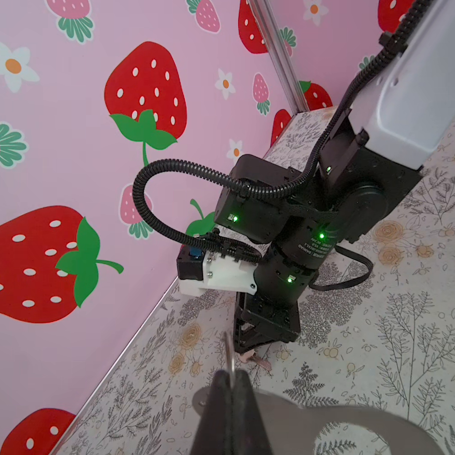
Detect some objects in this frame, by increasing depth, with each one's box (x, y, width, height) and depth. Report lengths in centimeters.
small pink object: [120, 185, 33, 54], 57.4 cm
small pink object: [253, 73, 18, 43], 79.2 cm

